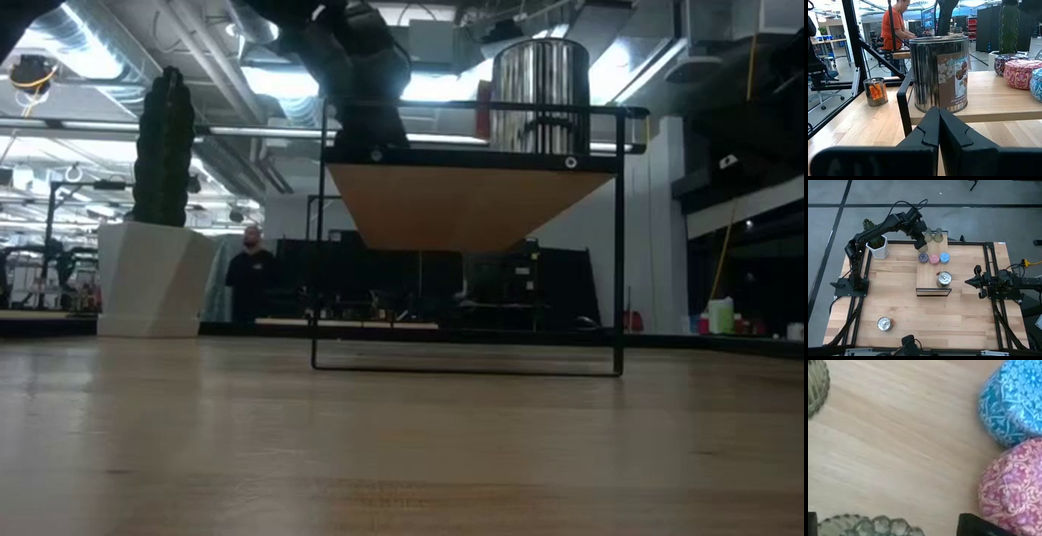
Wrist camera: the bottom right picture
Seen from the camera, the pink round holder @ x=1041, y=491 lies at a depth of 19.0 cm.
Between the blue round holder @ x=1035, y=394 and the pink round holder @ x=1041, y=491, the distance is 6.0 cm.
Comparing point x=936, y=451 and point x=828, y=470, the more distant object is point x=936, y=451.
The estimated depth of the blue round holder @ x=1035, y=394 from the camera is 21.3 cm.
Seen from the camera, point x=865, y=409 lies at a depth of 21.4 cm.
